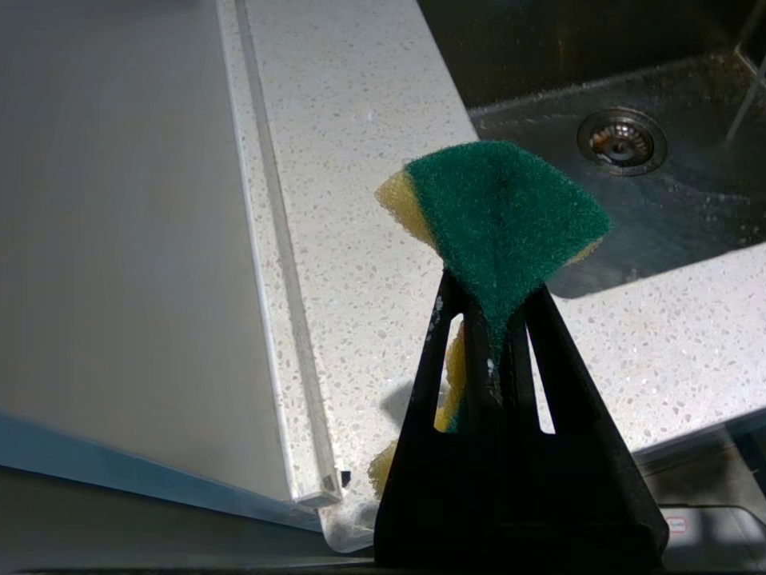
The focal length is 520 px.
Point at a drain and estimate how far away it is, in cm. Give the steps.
Location: (622, 142)
Edge pixels: (585, 118), (661, 163)
Span in the image = sqrt((661 - 585)^2 + (163 - 118)^2) = 88 px
Physical span ≈ 11.8 cm
Depth = focal length * physical span / span in the image = 520 * 11.8 / 88 = 69.7 cm
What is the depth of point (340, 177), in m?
0.386
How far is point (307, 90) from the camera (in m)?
0.432
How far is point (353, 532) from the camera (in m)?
0.286
